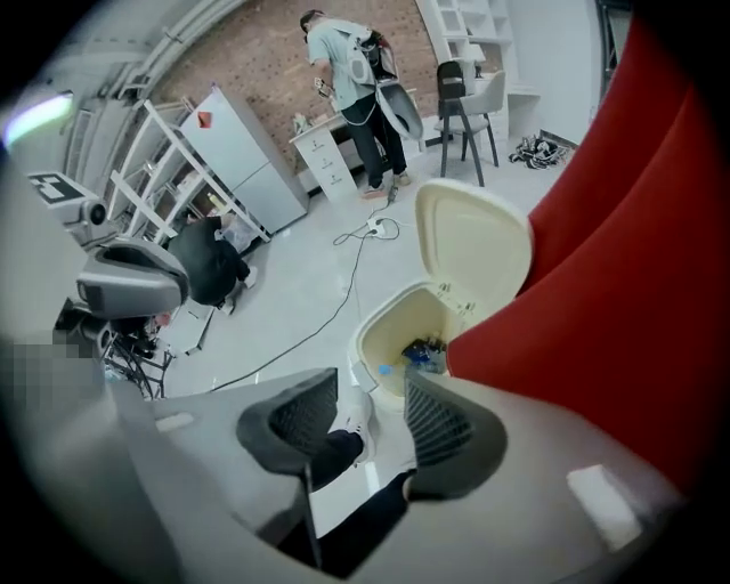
- What's the z-distance of the spot at column 227, row 345 from the camera?
A. 1.21 m
B. 0.31 m
C. 0.62 m
D. 0.16 m
- A
- What's the z-distance of the spot at column 375, row 331 from the camera?
A. 0.21 m
B. 0.43 m
C. 0.85 m
D. 1.70 m
- B
- What's the z-distance of the spot at column 302, row 227 from the camera?
A. 0.83 m
B. 1.69 m
C. 0.41 m
D. 3.42 m
- B
- What's the z-distance of the spot at column 267, row 258 from the camera?
A. 0.77 m
B. 1.65 m
- B
- What's the z-distance of the spot at column 363, row 406 from the camera?
A. 0.62 m
B. 1.16 m
- A
- What's the z-distance of the spot at column 230, row 341 from the camera?
A. 2.39 m
B. 0.32 m
C. 1.22 m
D. 0.62 m
- C
- At what distance from the camera does the spot at column 381, row 413 appear?
A. 1.25 m
B. 0.62 m
- B
- Work out how far the spot at column 267, row 258 is from the spot at column 363, row 406.
A. 7.28 m
B. 0.79 m
C. 3.48 m
D. 1.66 m
- D
